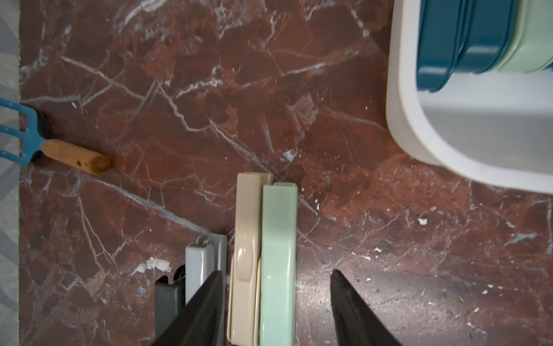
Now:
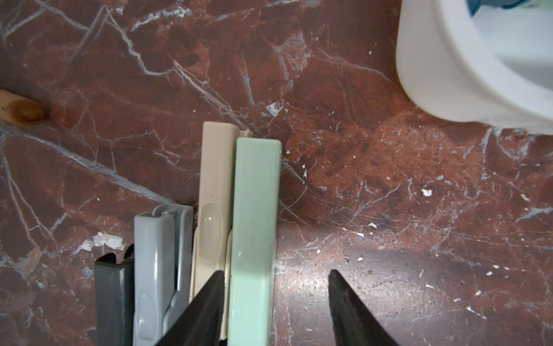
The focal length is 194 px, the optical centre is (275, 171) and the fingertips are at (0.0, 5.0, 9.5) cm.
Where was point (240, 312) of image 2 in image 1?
[269, 325]
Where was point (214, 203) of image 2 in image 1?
[247, 236]
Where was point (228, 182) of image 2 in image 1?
[257, 220]
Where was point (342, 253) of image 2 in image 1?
[352, 274]
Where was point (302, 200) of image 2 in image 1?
[316, 229]
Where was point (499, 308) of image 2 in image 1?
[497, 323]
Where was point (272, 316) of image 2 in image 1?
[295, 329]
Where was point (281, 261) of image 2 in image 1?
[300, 281]
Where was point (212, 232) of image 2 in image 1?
[246, 260]
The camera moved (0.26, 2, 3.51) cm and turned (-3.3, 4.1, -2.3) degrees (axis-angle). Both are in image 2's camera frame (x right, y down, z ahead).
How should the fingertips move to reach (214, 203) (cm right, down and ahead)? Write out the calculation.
Same point in image 1: (247, 236)
Lens distortion: small, but non-square pixels can throw off triangulation
Depth ~ 12.1 cm
Right of the camera = (x - centre x) * depth / focal length = (214 - 275) * 12.1 / 194 = -3.8 cm
Down from the camera = (y - centre y) * depth / focal length = (203 - 171) * 12.1 / 194 = 2.0 cm
From the fingertips = (right, down, depth) - fingertips = (-3.8, 2.0, 12.1) - (0.0, 5.0, 9.5) = (-3.8, -3.0, 2.6) cm
Between the fingers? no
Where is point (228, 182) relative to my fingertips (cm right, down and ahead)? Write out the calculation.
Same point in image 1: (257, 220)
Lens distortion: small, but non-square pixels can throw off triangulation
Depth ~ 12.0 cm
Right of the camera = (x - centre x) * depth / focal length = (228 - 275) * 12.0 / 194 = -2.9 cm
Down from the camera = (y - centre y) * depth / focal length = (182 - 171) * 12.0 / 194 = 0.7 cm
From the fingertips = (right, down, depth) - fingertips = (-2.9, 0.7, 12.0) - (0.0, 5.0, 9.5) = (-2.9, -4.3, 2.5) cm
Between the fingers? no
